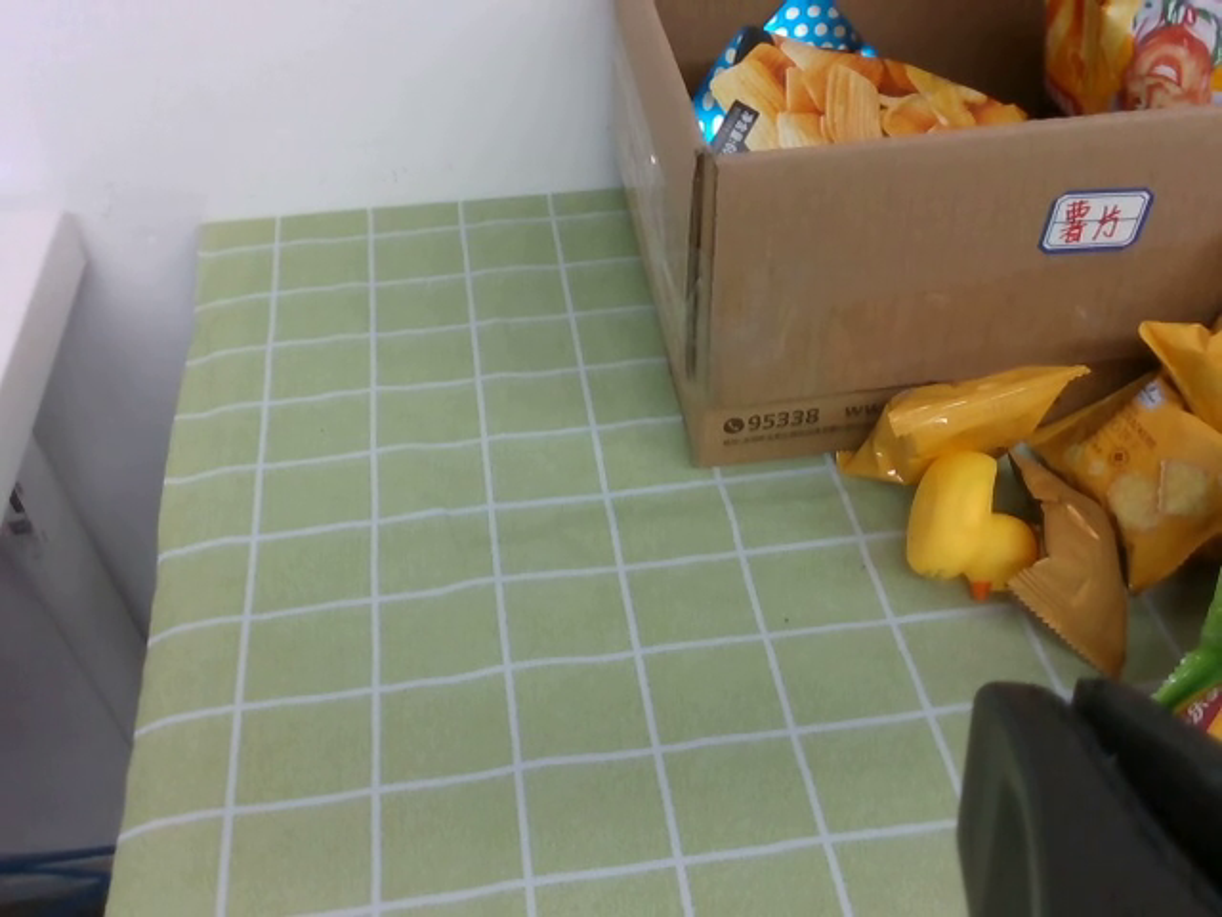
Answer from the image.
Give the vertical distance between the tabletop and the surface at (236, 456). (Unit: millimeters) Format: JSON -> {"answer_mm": 0}
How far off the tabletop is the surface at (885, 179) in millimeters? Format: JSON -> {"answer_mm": 142}
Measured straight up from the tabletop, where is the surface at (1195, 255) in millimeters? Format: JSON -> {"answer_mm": 95}
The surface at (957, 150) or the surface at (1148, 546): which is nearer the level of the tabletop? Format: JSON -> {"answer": "surface at (1148, 546)"}
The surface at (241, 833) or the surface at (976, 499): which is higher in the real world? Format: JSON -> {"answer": "surface at (976, 499)"}
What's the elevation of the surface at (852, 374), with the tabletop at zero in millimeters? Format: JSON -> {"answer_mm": 53}
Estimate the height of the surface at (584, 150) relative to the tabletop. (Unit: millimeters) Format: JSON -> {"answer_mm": 26}
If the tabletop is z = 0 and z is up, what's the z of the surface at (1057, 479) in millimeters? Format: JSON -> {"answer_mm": 23}
